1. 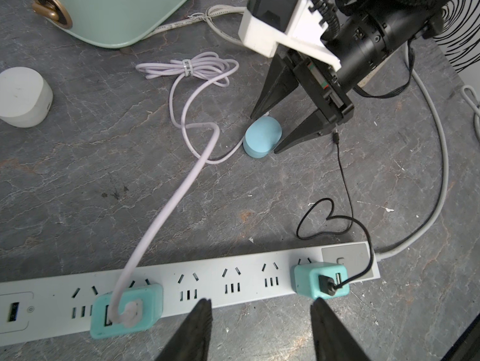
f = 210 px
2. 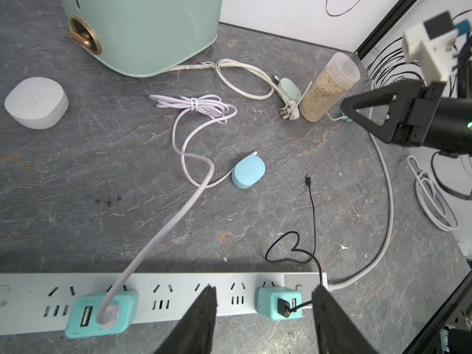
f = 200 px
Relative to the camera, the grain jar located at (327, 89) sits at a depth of 0.394 m.
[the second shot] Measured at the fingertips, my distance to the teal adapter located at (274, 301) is 0.140 m.
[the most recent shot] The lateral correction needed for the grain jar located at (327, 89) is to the right.
